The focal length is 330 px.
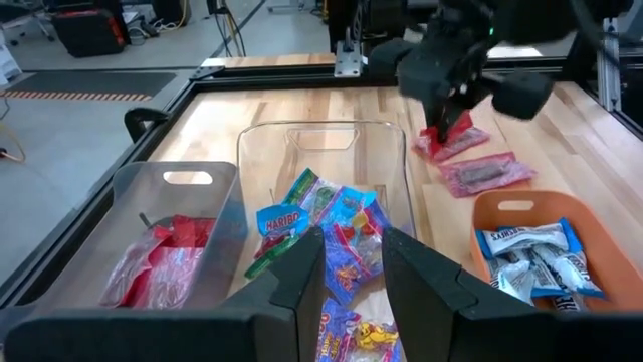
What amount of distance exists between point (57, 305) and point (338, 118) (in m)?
0.433

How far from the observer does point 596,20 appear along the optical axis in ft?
1.732

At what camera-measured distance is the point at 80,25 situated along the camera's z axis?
3.260 meters

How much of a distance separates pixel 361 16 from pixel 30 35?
5.245 metres

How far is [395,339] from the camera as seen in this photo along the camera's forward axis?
0.854 ft

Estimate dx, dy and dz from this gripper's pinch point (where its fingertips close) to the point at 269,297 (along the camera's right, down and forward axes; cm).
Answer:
(-2.1, 0.3, -4.7)

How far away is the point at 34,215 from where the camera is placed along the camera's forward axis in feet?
5.521

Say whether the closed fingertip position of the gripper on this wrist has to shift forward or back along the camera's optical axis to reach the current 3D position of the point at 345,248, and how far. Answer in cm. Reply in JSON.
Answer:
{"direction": "forward", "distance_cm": 19.9}

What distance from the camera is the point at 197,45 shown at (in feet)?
11.308

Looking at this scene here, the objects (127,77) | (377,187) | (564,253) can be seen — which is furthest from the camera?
(127,77)

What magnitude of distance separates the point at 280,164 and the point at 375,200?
18.4cm

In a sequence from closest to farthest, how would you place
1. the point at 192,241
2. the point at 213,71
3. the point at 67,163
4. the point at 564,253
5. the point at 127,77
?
the point at 564,253 → the point at 192,241 → the point at 213,71 → the point at 67,163 → the point at 127,77

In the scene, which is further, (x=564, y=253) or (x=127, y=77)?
(x=127, y=77)

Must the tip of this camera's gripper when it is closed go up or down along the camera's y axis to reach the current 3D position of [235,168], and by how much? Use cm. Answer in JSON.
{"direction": "up", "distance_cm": 3.5}

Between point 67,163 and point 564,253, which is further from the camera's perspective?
point 67,163

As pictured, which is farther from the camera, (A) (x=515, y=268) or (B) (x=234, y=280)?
(B) (x=234, y=280)

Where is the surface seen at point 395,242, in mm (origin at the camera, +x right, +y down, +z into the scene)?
(20, 17, 92)

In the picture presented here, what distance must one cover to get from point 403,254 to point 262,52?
10.946 ft

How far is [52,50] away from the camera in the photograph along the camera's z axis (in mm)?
3642

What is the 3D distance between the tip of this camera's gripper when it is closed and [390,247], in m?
0.018

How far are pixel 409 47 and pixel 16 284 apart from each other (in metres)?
0.479

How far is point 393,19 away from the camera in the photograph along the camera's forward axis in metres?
0.552

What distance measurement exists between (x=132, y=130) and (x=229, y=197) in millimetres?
364

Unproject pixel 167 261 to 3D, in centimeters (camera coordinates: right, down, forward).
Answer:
(-15.2, 7.5, 31.3)

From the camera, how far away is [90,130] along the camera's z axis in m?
2.306

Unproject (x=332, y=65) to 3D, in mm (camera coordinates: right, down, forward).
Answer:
(16, -242, 667)

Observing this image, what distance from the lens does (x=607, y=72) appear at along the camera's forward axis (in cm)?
52.4
